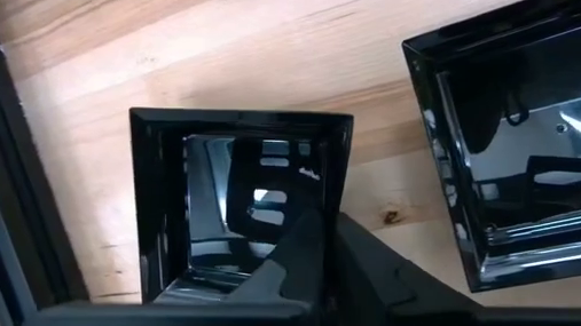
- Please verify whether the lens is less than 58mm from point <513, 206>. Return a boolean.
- False
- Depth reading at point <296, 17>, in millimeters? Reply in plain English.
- The camera's distance to point <296, 17> comes out to 94mm.
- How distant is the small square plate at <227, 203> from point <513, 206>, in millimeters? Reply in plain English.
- As the crow flies, point <513, 206> to the small square plate at <227, 203> is 76mm.
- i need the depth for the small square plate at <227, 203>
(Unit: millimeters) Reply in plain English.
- The small square plate at <227, 203> is at a depth of 109mm.
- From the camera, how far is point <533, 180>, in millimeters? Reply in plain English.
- From the lens, point <533, 180> is about 89mm away.
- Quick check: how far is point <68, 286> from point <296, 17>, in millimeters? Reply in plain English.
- The real-world distance between point <68, 286> and point <296, 17> is approximately 117mm.
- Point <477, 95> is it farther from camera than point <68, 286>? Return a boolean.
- False
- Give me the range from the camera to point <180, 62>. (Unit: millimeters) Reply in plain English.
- The depth of point <180, 62> is 104mm.
